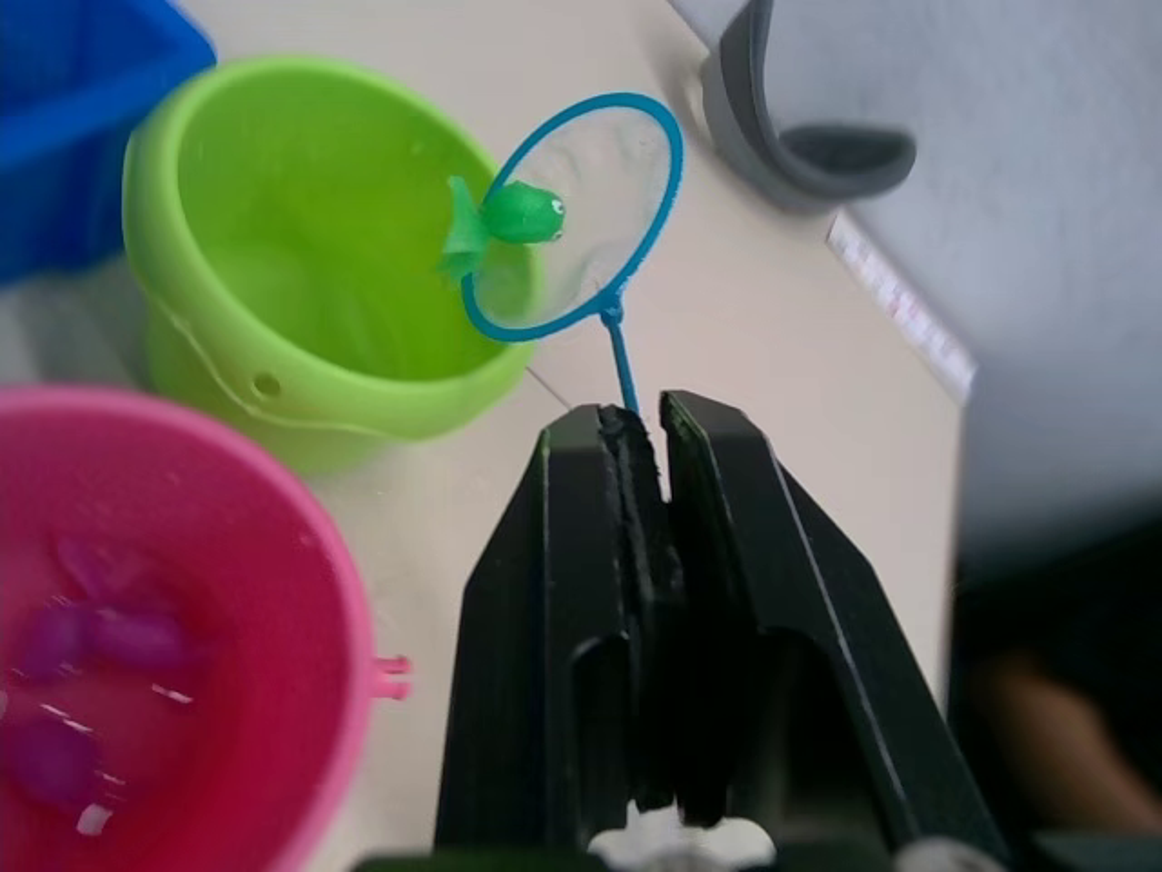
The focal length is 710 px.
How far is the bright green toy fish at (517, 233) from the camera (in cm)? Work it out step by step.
Real size ≈ 3.1 cm
Endpoints: (450, 228), (558, 237)
Size in pixels = sqrt((558 - 450)^2 + (237 - 228)^2) = 108 px
Depth = focal length * real size / size in pixels = 710 * 3.1 / 108 = 20.4 cm
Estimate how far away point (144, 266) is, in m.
0.170
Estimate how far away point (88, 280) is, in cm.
23.1
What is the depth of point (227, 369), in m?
0.172
